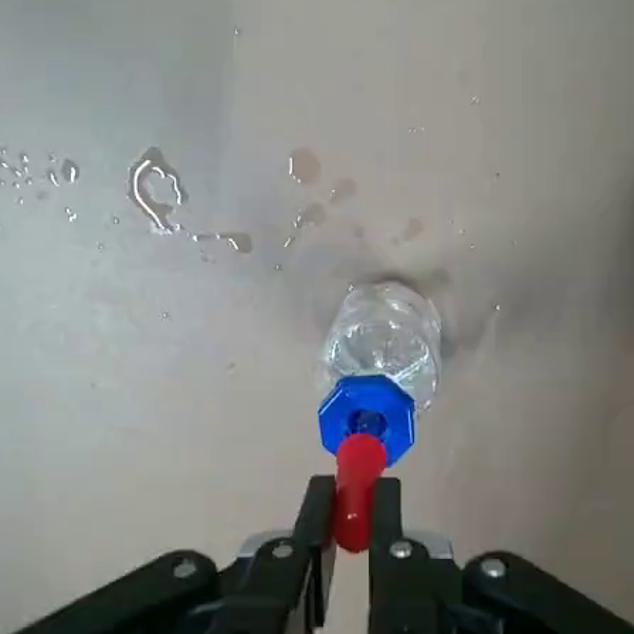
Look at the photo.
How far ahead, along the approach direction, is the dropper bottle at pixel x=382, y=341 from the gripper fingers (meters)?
Along where the gripper points, the separation between its tips and the dropper bottle at pixel x=382, y=341 is 0.087 m.
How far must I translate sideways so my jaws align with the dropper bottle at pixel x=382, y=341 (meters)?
The horizontal offset in the image from the tool tip to the dropper bottle at pixel x=382, y=341 is 0.006 m to the right.
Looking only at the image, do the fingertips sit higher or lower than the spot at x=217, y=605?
The fingertips are higher in the image.
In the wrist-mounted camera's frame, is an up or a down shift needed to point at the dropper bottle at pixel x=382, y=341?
In the wrist camera frame, the gripper points at the dropper bottle at pixel x=382, y=341 by going up.
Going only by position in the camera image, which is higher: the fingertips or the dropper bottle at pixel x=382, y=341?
In the camera image, the dropper bottle at pixel x=382, y=341 appears higher than the fingertips.
